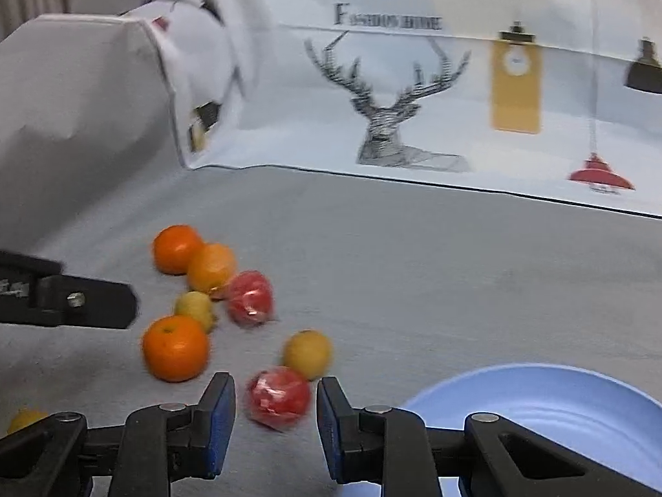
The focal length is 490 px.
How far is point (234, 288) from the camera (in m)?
0.299
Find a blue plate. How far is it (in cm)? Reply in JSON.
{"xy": [605, 422], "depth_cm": 20.1}
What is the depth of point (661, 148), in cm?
42.9
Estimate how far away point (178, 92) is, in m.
0.478
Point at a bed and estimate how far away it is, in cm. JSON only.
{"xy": [476, 293], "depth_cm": 31.5}
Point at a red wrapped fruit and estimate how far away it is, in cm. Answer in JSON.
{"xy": [278, 400], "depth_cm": 22.9}
